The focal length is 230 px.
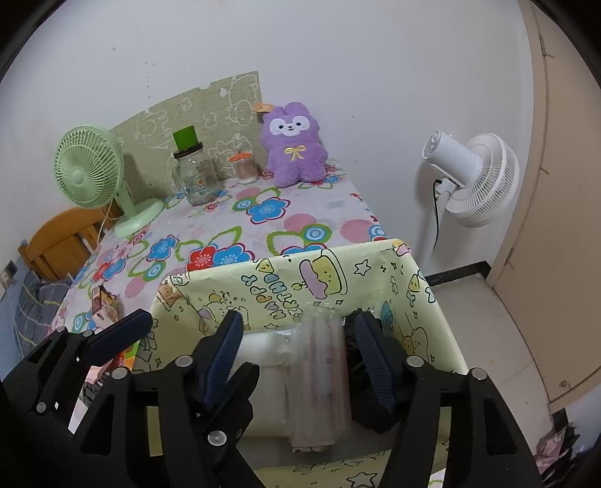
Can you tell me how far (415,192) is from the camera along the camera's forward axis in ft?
2.264

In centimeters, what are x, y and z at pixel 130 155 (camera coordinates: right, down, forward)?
(-50.4, -30.6, 50.6)

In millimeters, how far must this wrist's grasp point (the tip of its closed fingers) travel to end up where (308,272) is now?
48

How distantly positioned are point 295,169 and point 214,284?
0.366 m

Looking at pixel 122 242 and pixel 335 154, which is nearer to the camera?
pixel 122 242

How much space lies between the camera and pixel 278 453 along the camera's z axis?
0.133 m

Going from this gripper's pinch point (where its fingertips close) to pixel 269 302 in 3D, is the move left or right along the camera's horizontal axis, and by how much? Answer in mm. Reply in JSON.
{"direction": "left", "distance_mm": 25}

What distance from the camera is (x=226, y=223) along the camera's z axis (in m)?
0.416

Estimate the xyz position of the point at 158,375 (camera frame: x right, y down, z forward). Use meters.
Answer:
(-0.052, 0.044, 0.066)

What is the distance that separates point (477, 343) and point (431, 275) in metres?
0.424

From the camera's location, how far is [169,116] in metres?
0.465

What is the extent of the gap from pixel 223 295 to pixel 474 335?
1.152 metres

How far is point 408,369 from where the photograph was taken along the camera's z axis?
6.9 centimetres

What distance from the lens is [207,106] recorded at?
47.1 cm

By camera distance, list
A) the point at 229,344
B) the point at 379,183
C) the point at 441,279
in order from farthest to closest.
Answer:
the point at 441,279
the point at 379,183
the point at 229,344

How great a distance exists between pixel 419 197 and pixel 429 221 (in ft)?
0.414

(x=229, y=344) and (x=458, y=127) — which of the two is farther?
(x=458, y=127)

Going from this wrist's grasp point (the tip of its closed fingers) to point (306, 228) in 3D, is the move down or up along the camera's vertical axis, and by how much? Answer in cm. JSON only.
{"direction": "up", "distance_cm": 8.1}

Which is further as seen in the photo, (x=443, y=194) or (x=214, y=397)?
(x=443, y=194)

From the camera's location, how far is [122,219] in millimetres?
517

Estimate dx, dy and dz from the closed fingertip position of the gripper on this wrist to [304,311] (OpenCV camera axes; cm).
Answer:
(0.3, 0.9, 6.4)

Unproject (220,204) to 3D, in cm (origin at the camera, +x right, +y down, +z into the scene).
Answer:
(-17.3, -11.6, 48.2)

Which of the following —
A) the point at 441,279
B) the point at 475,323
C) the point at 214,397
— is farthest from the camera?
the point at 441,279

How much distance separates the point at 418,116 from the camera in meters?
0.520

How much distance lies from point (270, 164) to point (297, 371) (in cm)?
44.5

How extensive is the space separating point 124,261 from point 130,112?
1.413 feet

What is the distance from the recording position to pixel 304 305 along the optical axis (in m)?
0.188
